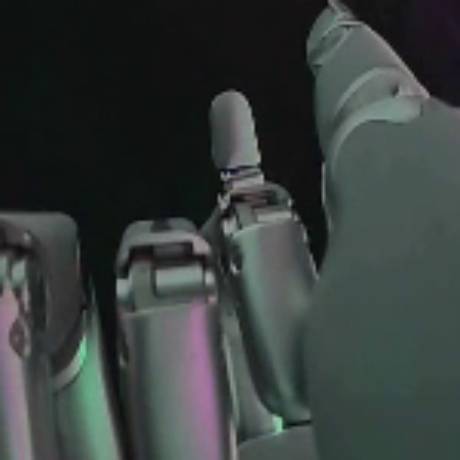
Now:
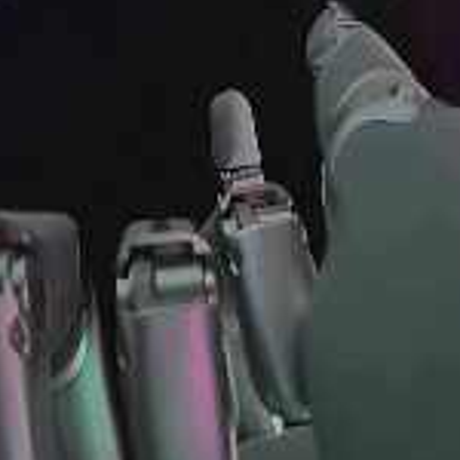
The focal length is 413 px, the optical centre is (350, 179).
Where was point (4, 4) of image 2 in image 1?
out of view
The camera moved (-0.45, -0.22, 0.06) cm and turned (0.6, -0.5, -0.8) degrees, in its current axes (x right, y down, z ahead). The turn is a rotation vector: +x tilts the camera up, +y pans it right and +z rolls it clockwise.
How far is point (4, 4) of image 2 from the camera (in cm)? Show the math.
Match in image 1: out of view, so can't triangulate
Estimated depth ≈ 22.0 cm
